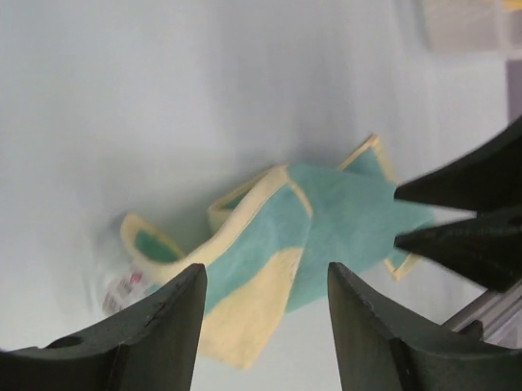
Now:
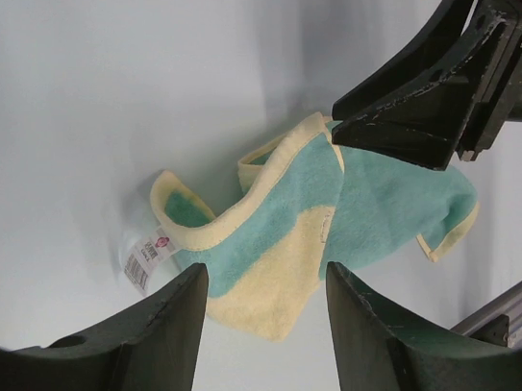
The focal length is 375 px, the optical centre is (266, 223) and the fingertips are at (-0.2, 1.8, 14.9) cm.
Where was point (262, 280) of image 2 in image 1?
[231, 315]
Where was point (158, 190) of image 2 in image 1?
[127, 229]
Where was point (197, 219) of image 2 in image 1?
[167, 256]
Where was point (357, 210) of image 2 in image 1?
[319, 248]
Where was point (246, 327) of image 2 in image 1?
[215, 356]
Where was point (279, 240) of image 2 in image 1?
[249, 279]
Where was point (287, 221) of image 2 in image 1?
[257, 262]
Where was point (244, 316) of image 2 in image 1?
[213, 346]
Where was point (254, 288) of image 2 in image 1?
[222, 322]
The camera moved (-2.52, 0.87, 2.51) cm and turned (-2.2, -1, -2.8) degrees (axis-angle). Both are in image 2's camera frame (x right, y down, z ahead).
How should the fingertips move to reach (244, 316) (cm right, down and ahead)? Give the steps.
Match in image 1: (213, 346)
Lens distortion: small
Without the rotation = (213, 346) rotated by (2.2, 1, 2.8) degrees = (215, 327)
Shift in x = 215 - 244 = -29 px
Pixels from centre = 215 - 266 = -51 px
Depth = (focal length * move right - pixels from centre * move ahead) / shift = (375 * (-2.52) - (-51) * 2.51) / (-29) = (-945 - (-128.01)) / (-29) = -816.99 / (-29) = 28.2 cm
Right of the camera = (x - centre x) * depth / focal length = (244 - 266) * 28.2 / 375 = -1.7 cm
Down from the camera = (y - centre y) * depth / focal length = (316 - 223) * 28.2 / 375 = 7.0 cm
From the fingertips = (right, down, depth) - fingertips = (-1.7, 7.0, 28.2) - (-0.2, 1.8, 14.9) = (-1.5, 5.2, 13.3) cm
If I closed now, would that point be between the fingertips? no
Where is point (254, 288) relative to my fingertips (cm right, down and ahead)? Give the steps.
Match in image 1: (222, 322)
Lens distortion: small
Without the rotation = (222, 322) rotated by (2.2, 1, 2.8) degrees = (225, 304)
Shift in x = 225 - 254 = -29 px
Pixels from centre = 225 - 266 = -41 px
Depth = (focal length * move right - pixels from centre * move ahead) / shift = (375 * (-2.52) - (-41) * 2.51) / (-29) = (-945 - (-102.91)) / (-29) = -842.09 / (-29) = 29.0 cm
Right of the camera = (x - centre x) * depth / focal length = (254 - 266) * 29.0 / 375 = -0.9 cm
Down from the camera = (y - centre y) * depth / focal length = (288 - 223) * 29.0 / 375 = 5.0 cm
From the fingertips = (right, down, depth) - fingertips = (-0.9, 5.0, 29.0) - (-0.2, 1.8, 14.9) = (-0.7, 3.2, 14.1) cm
If I closed now, would that point be between the fingertips? no
